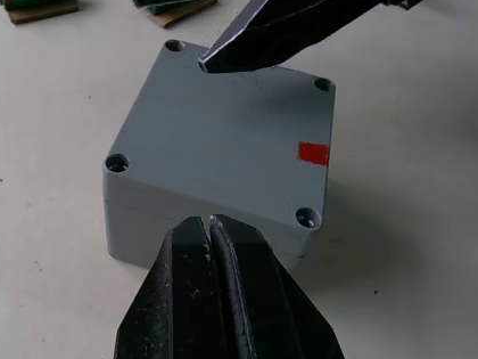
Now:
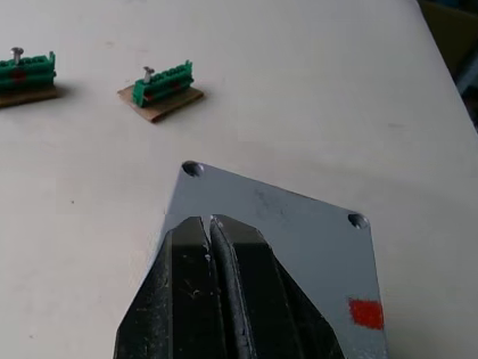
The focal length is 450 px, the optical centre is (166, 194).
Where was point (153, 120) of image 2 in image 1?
[165, 26]
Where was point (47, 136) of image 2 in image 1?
[69, 43]
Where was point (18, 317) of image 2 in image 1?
[41, 182]
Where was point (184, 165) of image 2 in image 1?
[167, 44]
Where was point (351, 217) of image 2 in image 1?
[318, 82]
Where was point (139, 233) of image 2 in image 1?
hidden
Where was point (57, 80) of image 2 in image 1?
out of view
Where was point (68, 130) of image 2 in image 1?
[88, 38]
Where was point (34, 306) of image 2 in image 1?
[54, 174]
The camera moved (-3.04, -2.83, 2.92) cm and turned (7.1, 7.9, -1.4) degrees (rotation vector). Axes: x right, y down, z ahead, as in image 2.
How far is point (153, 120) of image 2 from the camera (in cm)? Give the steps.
Match in image 1: (165, 26)
Lens distortion: small
Corrected for the turn = (165, 26) rotated by (-7.1, -7.9, 1.4) degrees = (107, 85)
Disparity in x = 107 − 153 = -46 px
Pixels from centre = 107 − 166 = -59 px
Depth = (focal length × move right − pixels from centre × move ahead) ÷ disparity = (450 × (-3.04) − (-59) × 2.92) ÷ (-46) = (-1368 − (-172.28)) ÷ (-46) = -1195.72 ÷ (-46) = 26.0 cm
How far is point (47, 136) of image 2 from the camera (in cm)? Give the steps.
Match in image 1: (69, 43)
Lens distortion: small
Corrected for the turn = (69, 43) rotated by (-7.1, -7.9, 1.4) degrees = (9, 95)
Disparity in y = 95 − 136 = -41 px
Pixels from centre = 95 − 194 = -99 px
Depth = (focal length × move down − pixels from centre × move ahead) ÷ disparity = (450 × (-2.83) − (-99) × 2.92) ÷ (-41) = (-1273.5 − (-289.08)) ÷ (-41) = -984.42 ÷ (-41) = 24.0 cm
